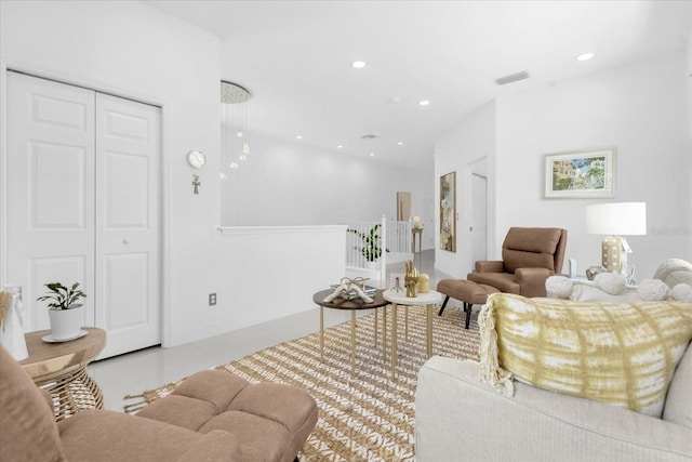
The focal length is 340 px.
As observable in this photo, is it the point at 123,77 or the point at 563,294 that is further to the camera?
the point at 123,77

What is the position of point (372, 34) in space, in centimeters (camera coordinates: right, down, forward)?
(25, -188, 327)

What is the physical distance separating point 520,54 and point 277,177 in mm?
4957

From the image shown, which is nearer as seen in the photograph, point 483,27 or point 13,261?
point 13,261

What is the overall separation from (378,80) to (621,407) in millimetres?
4195

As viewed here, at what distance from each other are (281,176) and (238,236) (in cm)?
411

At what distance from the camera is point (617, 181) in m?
4.12

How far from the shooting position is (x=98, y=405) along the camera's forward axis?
4.83ft

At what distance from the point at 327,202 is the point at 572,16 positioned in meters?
6.07

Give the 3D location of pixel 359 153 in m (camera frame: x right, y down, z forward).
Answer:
(0.34, -1.97, 8.66)

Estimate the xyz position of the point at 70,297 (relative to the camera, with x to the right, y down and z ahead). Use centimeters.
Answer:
(-129, 31, 161)

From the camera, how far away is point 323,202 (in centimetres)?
834

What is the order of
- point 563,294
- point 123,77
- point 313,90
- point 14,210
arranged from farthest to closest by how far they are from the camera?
1. point 313,90
2. point 123,77
3. point 14,210
4. point 563,294

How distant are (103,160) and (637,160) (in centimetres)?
544

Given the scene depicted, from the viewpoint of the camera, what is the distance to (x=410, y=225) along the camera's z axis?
9.11m

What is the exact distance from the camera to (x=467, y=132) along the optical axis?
589cm

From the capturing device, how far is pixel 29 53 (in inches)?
88.8

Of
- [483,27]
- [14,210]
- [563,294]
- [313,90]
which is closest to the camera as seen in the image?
[563,294]

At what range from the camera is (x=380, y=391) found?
210 centimetres

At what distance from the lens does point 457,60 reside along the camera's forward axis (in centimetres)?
379

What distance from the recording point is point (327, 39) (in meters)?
3.35

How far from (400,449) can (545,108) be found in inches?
184

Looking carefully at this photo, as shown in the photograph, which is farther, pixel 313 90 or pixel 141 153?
pixel 313 90
